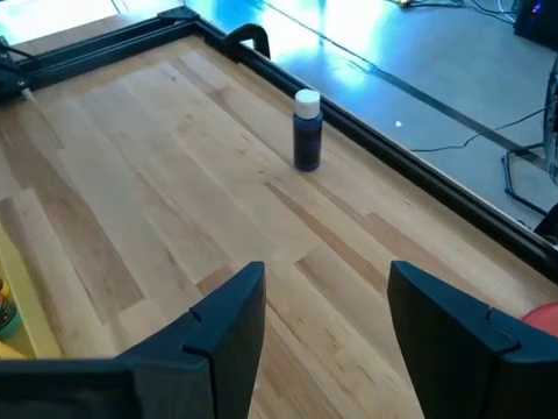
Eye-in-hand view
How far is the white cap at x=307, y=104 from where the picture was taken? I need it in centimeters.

40.3 cm.

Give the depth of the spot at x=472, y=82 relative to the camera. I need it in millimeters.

2080 mm, roughly.

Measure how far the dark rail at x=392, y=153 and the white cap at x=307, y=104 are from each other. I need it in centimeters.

About 13.6 cm.

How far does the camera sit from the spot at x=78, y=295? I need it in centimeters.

Around 37.7 cm.

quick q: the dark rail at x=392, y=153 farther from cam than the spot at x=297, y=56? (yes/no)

No.

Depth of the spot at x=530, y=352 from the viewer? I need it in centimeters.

Looks like 5.5 cm.

